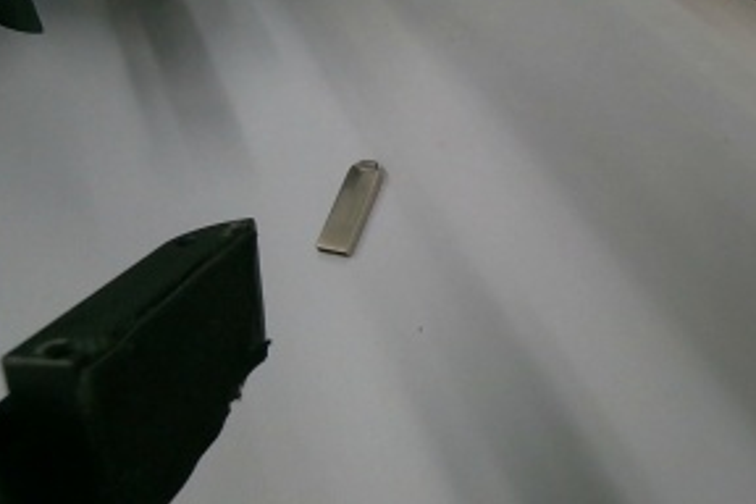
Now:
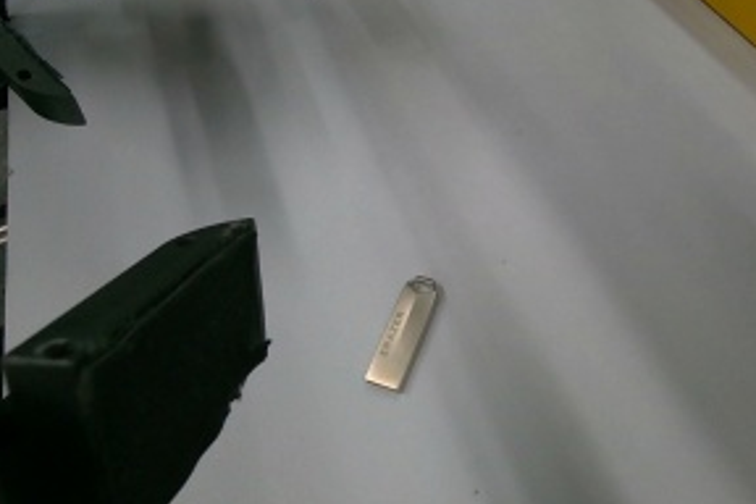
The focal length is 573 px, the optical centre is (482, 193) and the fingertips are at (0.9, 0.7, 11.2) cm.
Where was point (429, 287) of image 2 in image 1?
[372, 168]
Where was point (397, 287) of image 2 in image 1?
[343, 171]
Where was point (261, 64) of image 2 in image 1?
[210, 2]
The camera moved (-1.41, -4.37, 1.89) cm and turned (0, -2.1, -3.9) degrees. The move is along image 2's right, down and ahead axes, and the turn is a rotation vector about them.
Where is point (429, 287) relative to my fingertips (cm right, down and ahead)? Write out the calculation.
Match in image 1: (372, 168)
Lens distortion: small
Corrected for the turn = (372, 168) rotated by (0, 2.1, 3.9) degrees = (396, 161)
Disparity in y = 161 - 287 = -126 px
Pixels from centre = 161 - 193 = -32 px
Depth = (focal length · move down - pixels from centre · move ahead) / disparity = (573 · (-4.37) - (-32) · 1.89) / (-126) = (-2504.01 - (-60.48)) / (-126) = -2443.53 / (-126) = 19.4 cm
Right of the camera = (x - centre x) · depth / focal length = (429 - 482) · 19.4 / 573 = -1.8 cm
Down from the camera = (y - centre y) · depth / focal length = (287 - 193) · 19.4 / 573 = 3.2 cm
Offset = (right, down, depth) - fingertips = (-1.8, 3.2, 19.4) - (0.9, 0.7, 11.2) = (-2.7, 2.5, 8.2) cm
Between the fingers? no
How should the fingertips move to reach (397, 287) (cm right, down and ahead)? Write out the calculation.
Match in image 1: (343, 171)
Lens distortion: small
Corrected for the turn = (343, 171) rotated by (0, 2.1, 3.9) degrees = (367, 163)
Disparity in y = 163 - 287 = -124 px
Pixels from centre = 163 - 193 = -30 px
Depth = (focal length · move down - pixels from centre · move ahead) / disparity = (573 · (-4.37) - (-30) · 1.89) / (-124) = (-2504.01 - (-56.7)) / (-124) = -2447.31 / (-124) = 19.7 cm
Right of the camera = (x - centre x) · depth / focal length = (397 - 482) · 19.7 / 573 = -2.9 cm
Down from the camera = (y - centre y) · depth / focal length = (287 - 193) · 19.7 / 573 = 3.2 cm
Offset = (right, down, depth) - fingertips = (-2.9, 3.2, 19.7) - (0.9, 0.7, 11.2) = (-3.8, 2.5, 8.5) cm
Between the fingers? no
